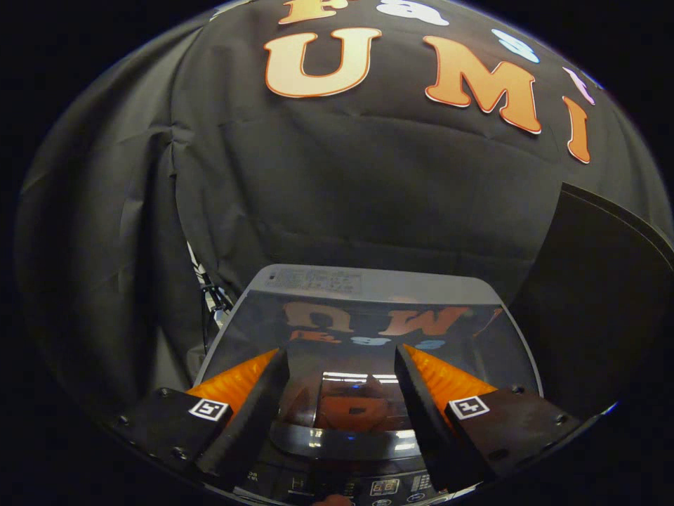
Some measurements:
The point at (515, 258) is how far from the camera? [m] 0.574
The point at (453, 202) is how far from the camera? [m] 0.530
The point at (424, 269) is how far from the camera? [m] 0.651
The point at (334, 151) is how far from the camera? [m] 0.515
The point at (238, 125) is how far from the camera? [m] 0.500
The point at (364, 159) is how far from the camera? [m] 0.514
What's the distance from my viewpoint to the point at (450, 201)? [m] 0.530
